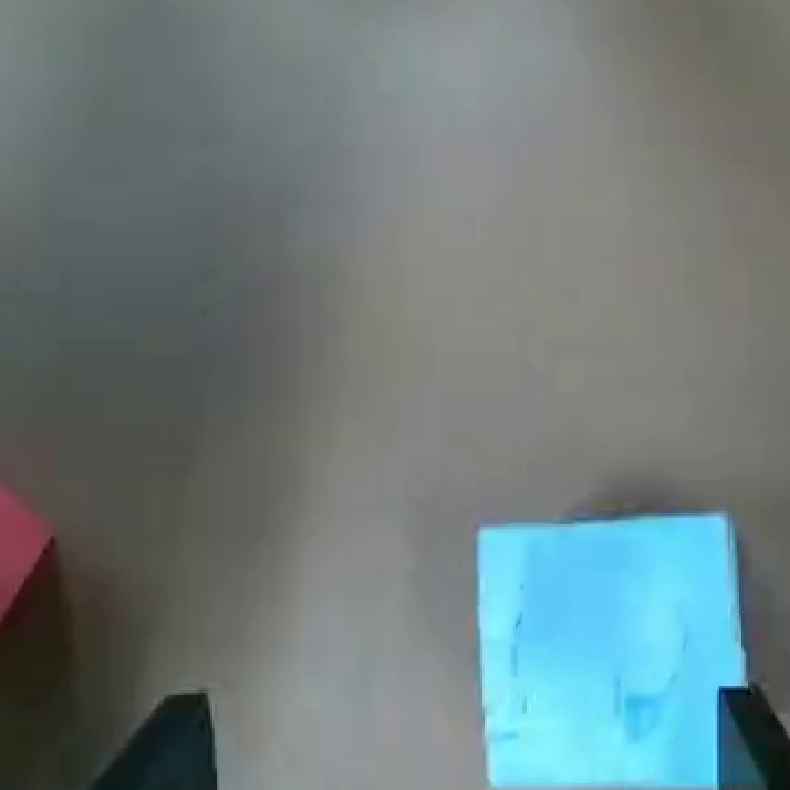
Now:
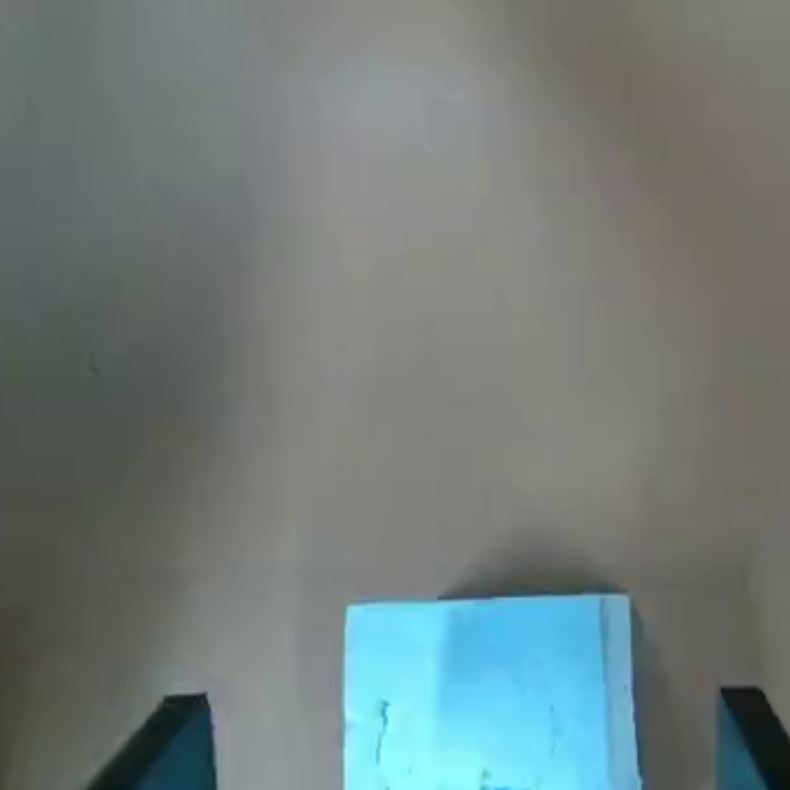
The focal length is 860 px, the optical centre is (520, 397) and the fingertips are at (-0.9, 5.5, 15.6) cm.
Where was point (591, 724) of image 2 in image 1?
[714, 635]
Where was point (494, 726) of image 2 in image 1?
[622, 640]
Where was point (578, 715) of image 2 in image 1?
[701, 627]
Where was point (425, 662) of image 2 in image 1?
[552, 581]
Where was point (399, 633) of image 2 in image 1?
[526, 555]
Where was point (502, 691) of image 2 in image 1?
[628, 606]
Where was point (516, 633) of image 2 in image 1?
[637, 553]
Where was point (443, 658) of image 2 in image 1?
[568, 577]
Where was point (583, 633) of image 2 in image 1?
[704, 551]
